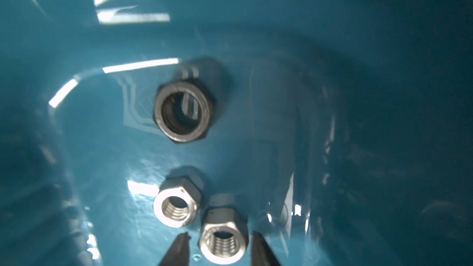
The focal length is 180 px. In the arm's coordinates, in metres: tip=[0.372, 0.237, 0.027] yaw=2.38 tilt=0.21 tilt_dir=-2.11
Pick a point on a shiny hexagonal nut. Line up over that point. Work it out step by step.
Shiny hexagonal nut: pixel (221, 222)
Going straight down, the gripper lands at: (223, 243)
Gap right in the image ≈ -0.001 m
Gap up in the image ≈ 0.013 m
Image right, in the arm's axes = (cos(yaw), sin(yaw)) = (cos(2.38), sin(2.38)) = (-0.724, 0.690)
Image up, in the arm's axes = (-sin(yaw), cos(yaw)) = (-0.690, -0.724)
Move = gap right × image right + gap up × image up = -0.001 × (-0.724, 0.690) + 0.013 × (-0.690, -0.724) = (-0.008, -0.010) m
Target = tip + move = (0.372, 0.237) + (-0.008, -0.010) = (0.364, 0.227) m
Distance to move = √((-0.008)² + (-0.010)²) = 0.013 m
Lined up already (within 0.02 m)? 0.013 < 0.02, so yes
